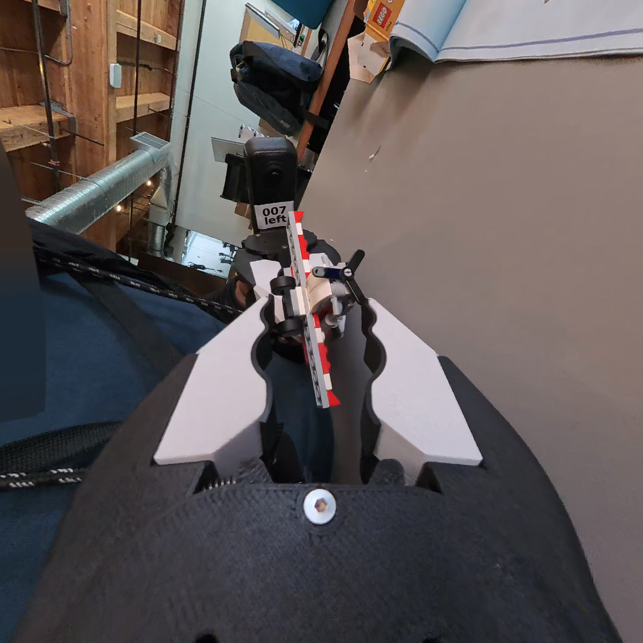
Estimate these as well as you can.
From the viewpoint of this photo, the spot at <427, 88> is 24.2 cm away.
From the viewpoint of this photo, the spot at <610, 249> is 9.9 cm away.
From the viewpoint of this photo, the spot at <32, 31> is 298.0 cm away.
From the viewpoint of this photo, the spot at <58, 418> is 16.9 cm away.
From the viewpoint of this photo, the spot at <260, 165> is 22.9 cm away.
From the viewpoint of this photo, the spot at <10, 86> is 296.1 cm away.
